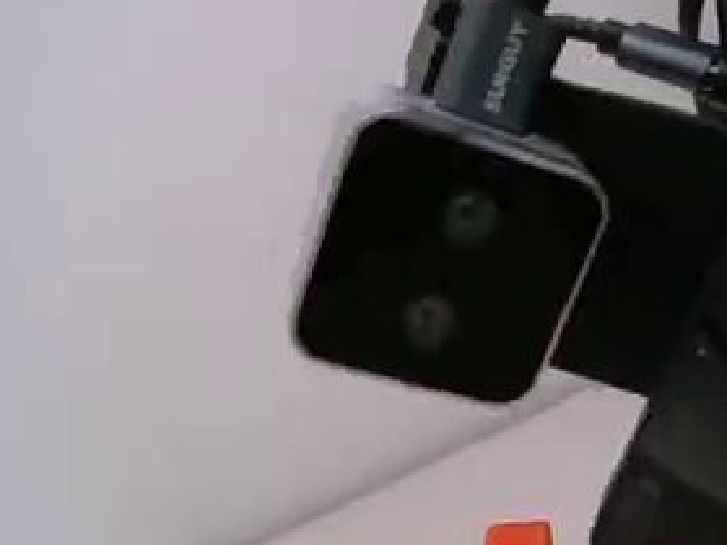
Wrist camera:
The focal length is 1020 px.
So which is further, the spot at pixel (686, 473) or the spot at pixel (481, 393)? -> The spot at pixel (481, 393)
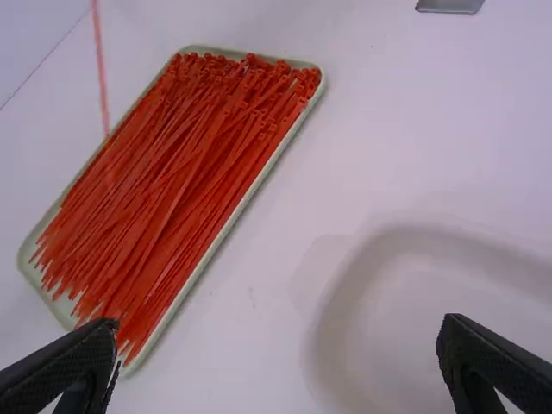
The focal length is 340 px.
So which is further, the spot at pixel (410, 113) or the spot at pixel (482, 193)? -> The spot at pixel (410, 113)
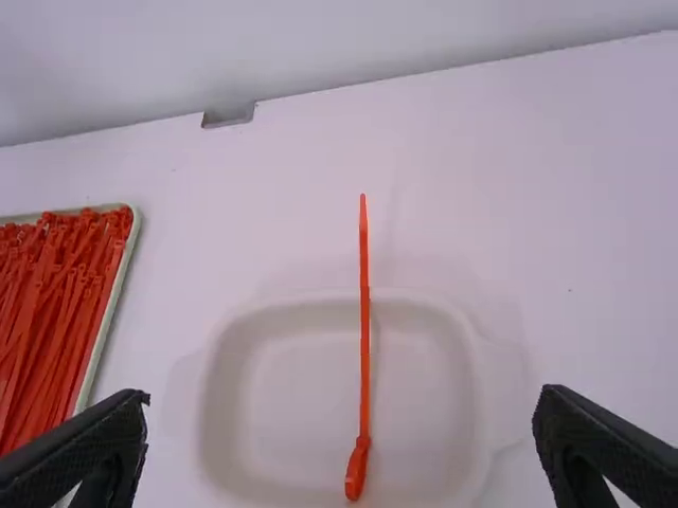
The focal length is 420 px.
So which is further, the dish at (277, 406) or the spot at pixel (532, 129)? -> The spot at pixel (532, 129)
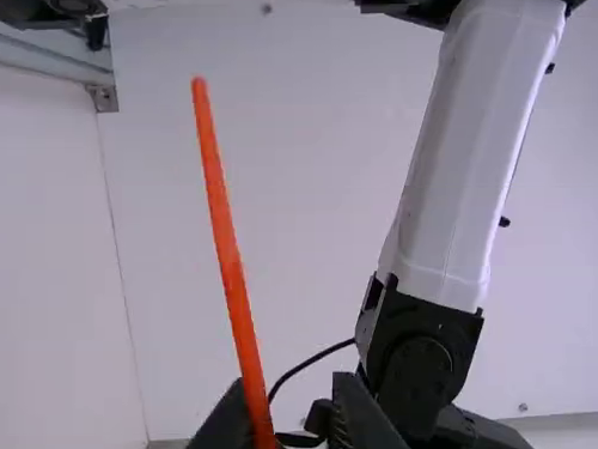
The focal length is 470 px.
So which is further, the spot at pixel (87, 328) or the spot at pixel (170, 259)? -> The spot at pixel (170, 259)
